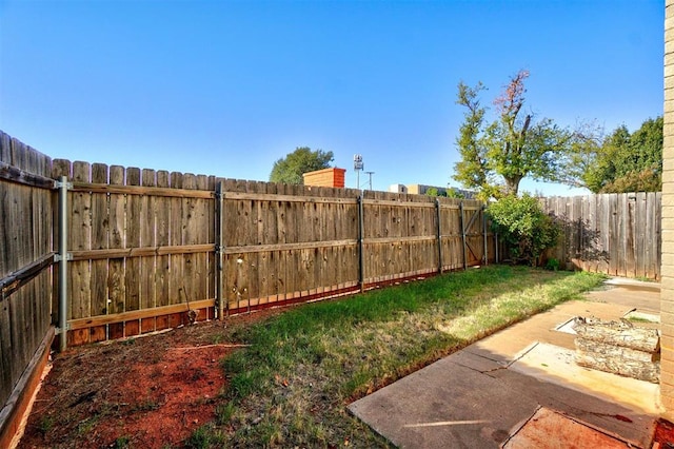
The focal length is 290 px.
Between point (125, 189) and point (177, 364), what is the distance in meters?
2.05

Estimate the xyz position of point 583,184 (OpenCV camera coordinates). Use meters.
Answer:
(15.53, -2.48, 18.52)

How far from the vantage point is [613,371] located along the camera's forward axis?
269cm

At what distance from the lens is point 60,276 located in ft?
9.82

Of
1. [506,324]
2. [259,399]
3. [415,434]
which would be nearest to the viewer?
[415,434]

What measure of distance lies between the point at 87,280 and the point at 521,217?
9.39 m

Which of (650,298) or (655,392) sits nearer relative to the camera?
(655,392)

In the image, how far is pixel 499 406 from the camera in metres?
2.18

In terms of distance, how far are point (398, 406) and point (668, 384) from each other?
1913 mm

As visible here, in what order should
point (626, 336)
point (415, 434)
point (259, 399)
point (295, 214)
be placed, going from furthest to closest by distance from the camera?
point (295, 214), point (626, 336), point (259, 399), point (415, 434)

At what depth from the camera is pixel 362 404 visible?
2.20 metres

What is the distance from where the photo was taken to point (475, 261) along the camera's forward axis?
8500 millimetres

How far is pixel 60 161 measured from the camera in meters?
3.04

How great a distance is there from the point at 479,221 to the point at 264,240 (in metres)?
6.77

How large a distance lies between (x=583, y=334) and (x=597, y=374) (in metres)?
0.35

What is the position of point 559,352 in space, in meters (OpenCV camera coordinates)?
(2.37, 1.36, 3.14)

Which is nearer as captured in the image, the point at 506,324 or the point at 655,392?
the point at 655,392

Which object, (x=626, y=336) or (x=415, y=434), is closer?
(x=415, y=434)

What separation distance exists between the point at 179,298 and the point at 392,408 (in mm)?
2962

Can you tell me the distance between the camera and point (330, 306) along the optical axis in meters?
4.63

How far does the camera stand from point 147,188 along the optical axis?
3.54 meters

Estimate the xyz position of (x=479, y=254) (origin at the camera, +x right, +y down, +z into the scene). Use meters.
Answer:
(4.20, 0.88, 8.66)

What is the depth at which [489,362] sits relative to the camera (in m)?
2.91
